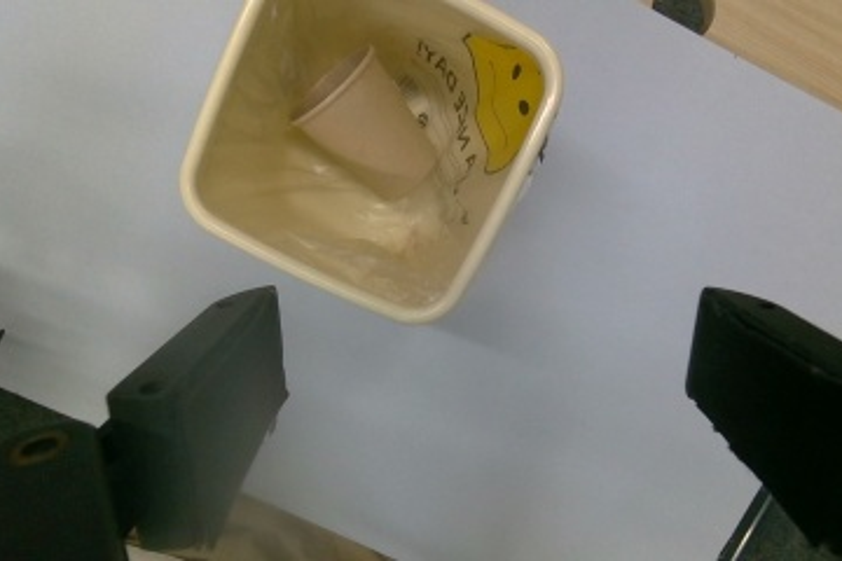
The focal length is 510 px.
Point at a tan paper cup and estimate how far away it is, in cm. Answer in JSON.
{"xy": [354, 115], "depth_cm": 31.3}
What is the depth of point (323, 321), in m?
0.412
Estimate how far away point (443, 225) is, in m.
0.367
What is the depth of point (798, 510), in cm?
7.4
